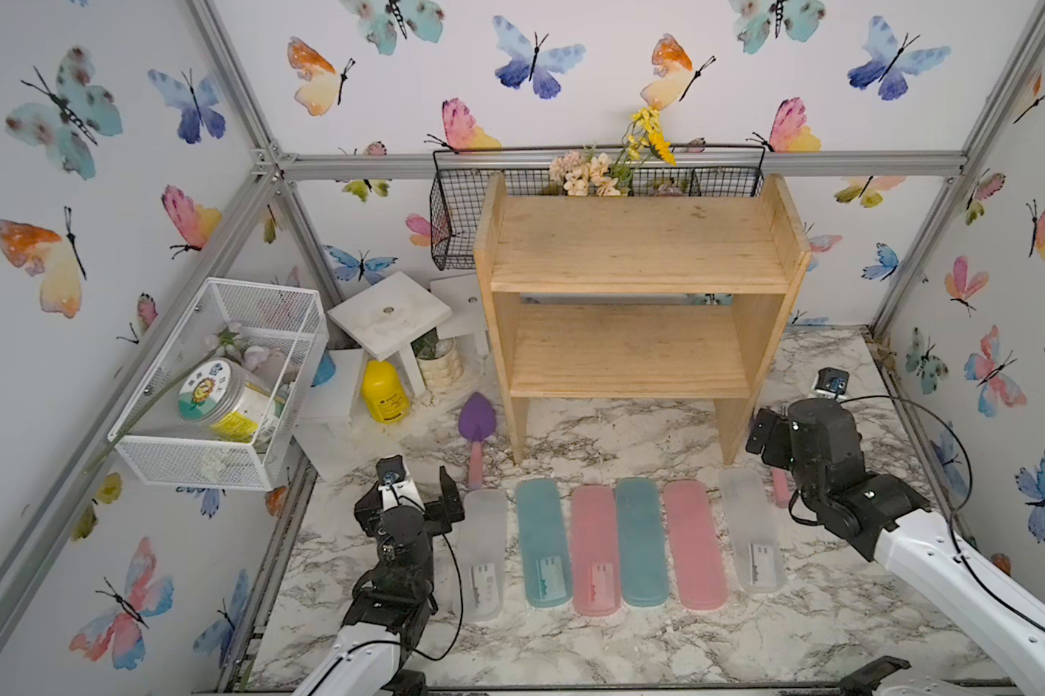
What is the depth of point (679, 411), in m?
1.100
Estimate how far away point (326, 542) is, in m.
0.929
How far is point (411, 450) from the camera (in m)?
1.041
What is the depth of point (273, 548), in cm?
97.3
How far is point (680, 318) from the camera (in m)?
0.959
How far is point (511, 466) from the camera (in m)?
1.021
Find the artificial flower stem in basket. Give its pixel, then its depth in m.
(249, 356), 0.768 m
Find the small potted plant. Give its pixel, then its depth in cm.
(439, 359), 106.7 cm
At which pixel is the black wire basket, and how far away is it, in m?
(453, 201), 0.986 m
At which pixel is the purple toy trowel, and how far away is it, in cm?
(478, 421), 108.8 cm
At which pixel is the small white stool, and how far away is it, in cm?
(387, 318), 94.2 cm
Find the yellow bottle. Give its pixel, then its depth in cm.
(384, 393), 99.4 cm
